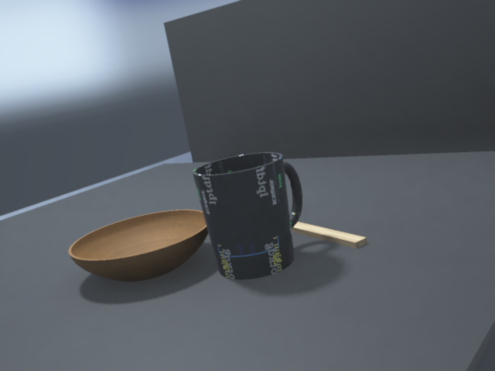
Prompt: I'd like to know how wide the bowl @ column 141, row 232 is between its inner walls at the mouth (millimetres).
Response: 137 mm

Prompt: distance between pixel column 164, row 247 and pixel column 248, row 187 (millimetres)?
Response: 97 mm

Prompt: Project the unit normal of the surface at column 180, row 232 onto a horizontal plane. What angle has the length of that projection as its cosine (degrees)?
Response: 47 degrees

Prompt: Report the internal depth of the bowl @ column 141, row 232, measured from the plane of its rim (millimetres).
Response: 34 mm

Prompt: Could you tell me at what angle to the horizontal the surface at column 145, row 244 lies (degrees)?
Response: 36 degrees

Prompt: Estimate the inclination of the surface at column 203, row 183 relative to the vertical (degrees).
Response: 3 degrees

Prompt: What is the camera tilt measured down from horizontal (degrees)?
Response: 13 degrees

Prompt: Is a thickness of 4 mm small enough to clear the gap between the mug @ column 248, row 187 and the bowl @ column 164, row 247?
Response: Yes

